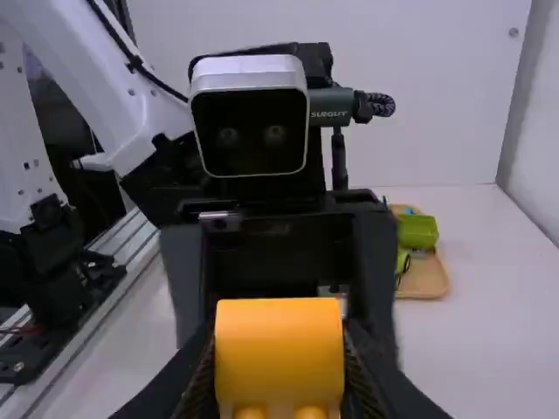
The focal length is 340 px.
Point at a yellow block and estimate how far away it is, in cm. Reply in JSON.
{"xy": [278, 346], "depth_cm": 8.2}
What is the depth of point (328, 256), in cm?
16.5
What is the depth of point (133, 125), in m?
0.240
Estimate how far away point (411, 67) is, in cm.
68.4
